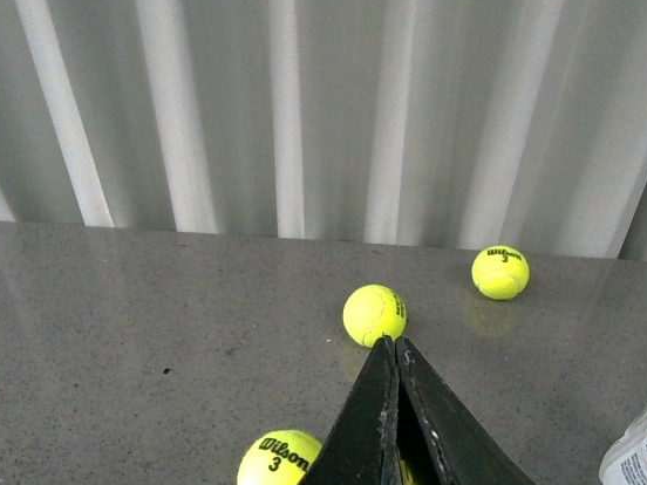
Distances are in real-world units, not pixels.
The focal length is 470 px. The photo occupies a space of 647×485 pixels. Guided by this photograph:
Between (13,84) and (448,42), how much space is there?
574mm

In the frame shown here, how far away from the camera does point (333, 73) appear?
600 mm

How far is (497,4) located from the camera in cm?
54.6

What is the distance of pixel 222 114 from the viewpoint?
64.2 cm

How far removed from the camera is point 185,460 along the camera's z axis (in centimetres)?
37.8

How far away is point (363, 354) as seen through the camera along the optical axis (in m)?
0.494

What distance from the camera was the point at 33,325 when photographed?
520 millimetres

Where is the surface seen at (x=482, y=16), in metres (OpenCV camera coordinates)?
(0.190, -0.270, 0.557)

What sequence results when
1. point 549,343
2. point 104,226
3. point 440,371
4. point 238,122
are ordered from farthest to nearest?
point 104,226, point 238,122, point 549,343, point 440,371

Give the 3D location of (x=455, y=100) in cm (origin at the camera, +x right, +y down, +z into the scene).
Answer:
(17.4, -18.7, 61.3)

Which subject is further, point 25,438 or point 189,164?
point 189,164

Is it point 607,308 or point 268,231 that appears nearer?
point 607,308

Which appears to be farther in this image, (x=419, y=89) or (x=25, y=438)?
(x=419, y=89)

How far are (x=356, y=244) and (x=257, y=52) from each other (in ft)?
0.975

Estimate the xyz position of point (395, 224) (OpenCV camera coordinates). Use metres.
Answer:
(0.106, -0.026, 0.686)

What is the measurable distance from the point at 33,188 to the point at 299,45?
0.478 m

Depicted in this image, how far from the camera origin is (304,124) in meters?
0.613

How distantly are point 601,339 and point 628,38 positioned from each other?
14.19 inches

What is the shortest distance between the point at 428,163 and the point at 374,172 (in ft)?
0.249

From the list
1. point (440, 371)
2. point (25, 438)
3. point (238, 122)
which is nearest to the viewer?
point (25, 438)

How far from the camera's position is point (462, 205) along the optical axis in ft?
2.263

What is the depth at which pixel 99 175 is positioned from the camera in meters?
0.667

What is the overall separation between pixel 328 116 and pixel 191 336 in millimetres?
330
